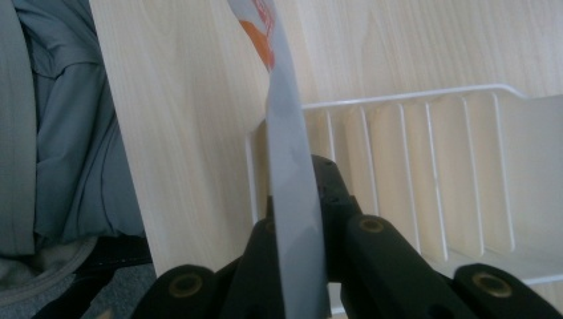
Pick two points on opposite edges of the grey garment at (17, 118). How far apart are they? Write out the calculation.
Actual size ~ 27.0 cm
Endpoints: (17, 19), (17, 254)
Size in pixels = 254 - 19 = 235 px
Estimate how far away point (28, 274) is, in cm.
37.6
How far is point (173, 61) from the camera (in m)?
0.272
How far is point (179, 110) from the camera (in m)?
0.272
